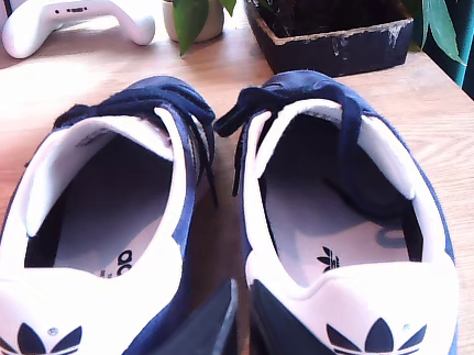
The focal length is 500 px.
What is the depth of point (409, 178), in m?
0.206
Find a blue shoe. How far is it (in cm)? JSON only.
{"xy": [85, 288], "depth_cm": 16.3}
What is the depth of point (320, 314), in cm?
15.2
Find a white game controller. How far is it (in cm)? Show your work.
Location: (50, 10)
Endpoints: (5, 23), (150, 7)
Apparent size = √((150 − 5)² + (23 − 7)²) = 146 px
Actual size ≈ 14.9 cm
Distance from the camera = focal length × actual size / apparent size = 500 × 14.9 / 146 = 51.0 cm
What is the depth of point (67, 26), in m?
0.589
